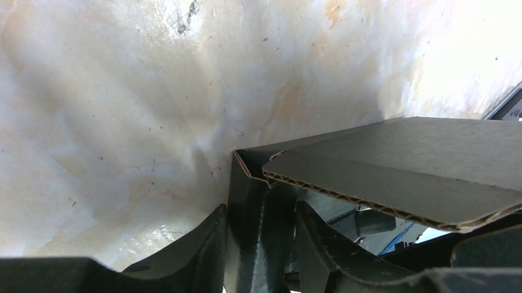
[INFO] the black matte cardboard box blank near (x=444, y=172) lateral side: right
